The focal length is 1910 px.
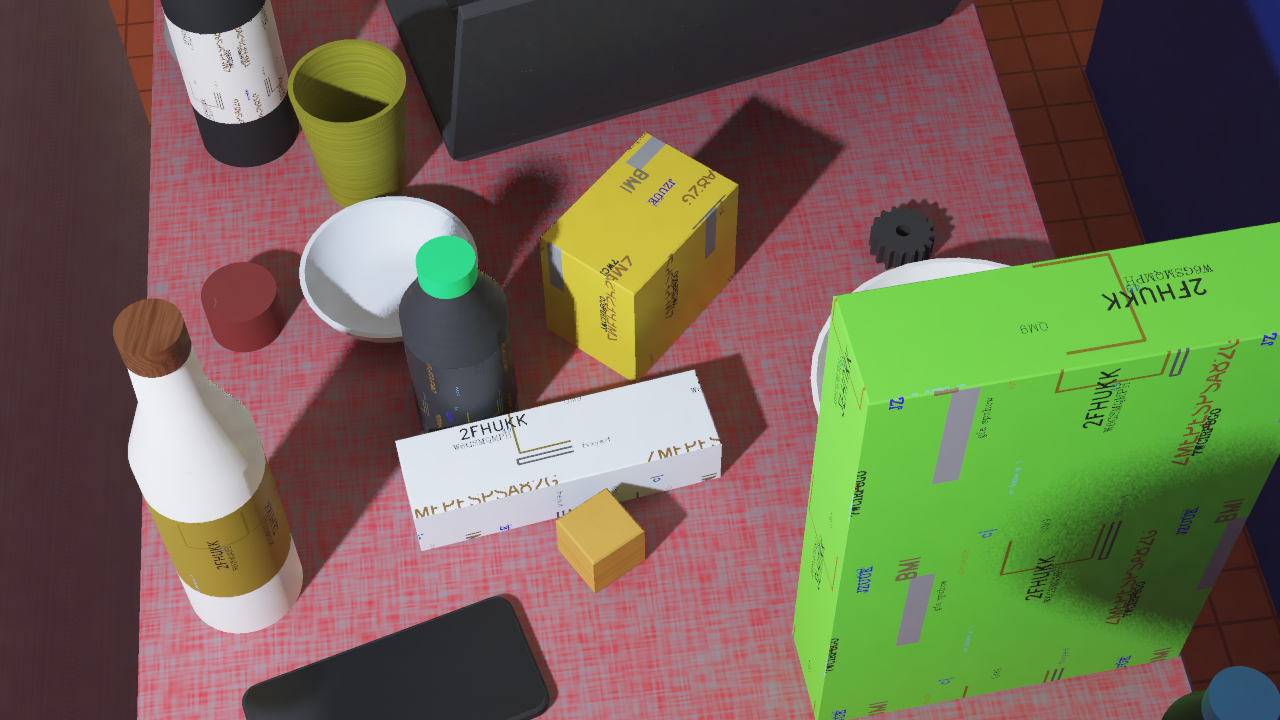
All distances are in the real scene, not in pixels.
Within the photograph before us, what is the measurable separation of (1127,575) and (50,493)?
0.860 metres

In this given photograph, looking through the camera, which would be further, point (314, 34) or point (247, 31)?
point (314, 34)

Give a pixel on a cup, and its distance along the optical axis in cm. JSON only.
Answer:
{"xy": [353, 96], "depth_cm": 113.7}

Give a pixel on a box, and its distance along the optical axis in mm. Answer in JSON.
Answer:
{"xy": [639, 256], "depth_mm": 1019}

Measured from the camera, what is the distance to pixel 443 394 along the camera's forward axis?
100.4cm

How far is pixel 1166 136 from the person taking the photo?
189.6cm

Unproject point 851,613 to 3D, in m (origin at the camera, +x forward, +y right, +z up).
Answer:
(0.859, 0.095, -0.114)

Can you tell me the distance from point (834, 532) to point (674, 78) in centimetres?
41.7

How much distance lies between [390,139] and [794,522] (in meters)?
0.321

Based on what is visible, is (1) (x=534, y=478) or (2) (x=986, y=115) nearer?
(1) (x=534, y=478)

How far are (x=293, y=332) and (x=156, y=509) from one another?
221mm

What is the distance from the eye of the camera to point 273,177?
1.164 meters

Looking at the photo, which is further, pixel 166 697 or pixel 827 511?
pixel 166 697

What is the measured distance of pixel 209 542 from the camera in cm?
91.0

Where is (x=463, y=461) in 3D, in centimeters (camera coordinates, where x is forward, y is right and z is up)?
(100.5, -9.3, -5.3)

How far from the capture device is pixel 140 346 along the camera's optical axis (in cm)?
81.0

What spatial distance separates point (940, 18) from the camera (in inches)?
48.06

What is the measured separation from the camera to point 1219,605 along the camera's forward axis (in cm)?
175.2

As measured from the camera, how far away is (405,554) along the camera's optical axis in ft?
3.329
